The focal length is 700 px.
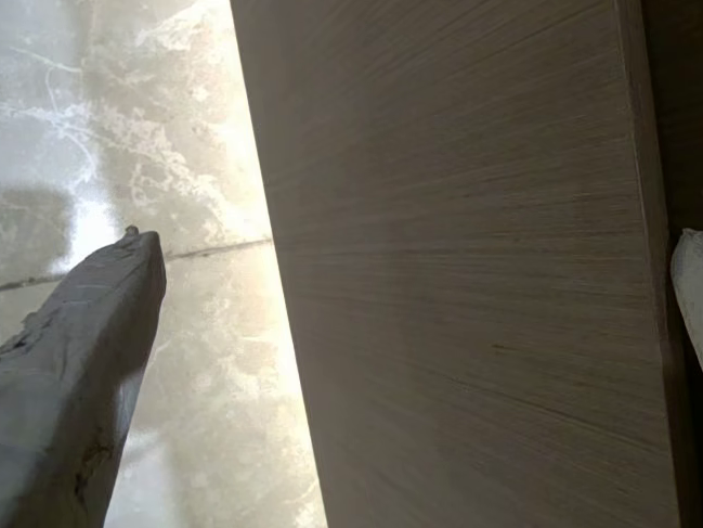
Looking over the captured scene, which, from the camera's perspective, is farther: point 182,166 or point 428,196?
point 182,166

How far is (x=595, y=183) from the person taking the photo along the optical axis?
129mm

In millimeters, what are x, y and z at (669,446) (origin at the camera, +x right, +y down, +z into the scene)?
(57, 33, 121)

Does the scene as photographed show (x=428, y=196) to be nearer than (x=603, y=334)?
No

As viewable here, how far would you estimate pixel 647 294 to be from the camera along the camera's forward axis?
12.1 centimetres

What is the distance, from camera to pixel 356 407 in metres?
0.286

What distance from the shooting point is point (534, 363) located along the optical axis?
158 millimetres

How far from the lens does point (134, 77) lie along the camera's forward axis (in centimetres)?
54.7

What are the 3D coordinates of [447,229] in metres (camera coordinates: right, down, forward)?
(0.025, -0.009, 0.184)

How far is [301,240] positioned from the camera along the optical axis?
311 mm

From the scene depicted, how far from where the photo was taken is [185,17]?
1.836ft

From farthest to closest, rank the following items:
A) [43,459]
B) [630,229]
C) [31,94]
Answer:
1. [31,94]
2. [630,229]
3. [43,459]

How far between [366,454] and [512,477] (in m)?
0.117

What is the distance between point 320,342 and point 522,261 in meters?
0.171

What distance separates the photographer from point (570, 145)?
13.4 cm

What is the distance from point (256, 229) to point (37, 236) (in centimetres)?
16.5

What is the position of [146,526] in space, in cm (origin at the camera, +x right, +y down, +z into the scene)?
(-16.2, 20.8, 54.5)

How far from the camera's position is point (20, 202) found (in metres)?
0.517

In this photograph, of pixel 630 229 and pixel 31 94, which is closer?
pixel 630 229

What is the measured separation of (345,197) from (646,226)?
0.465 feet

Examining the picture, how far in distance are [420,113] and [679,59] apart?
0.255 ft

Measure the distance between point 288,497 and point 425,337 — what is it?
0.420m

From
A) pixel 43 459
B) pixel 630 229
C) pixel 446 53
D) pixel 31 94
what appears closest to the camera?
pixel 43 459
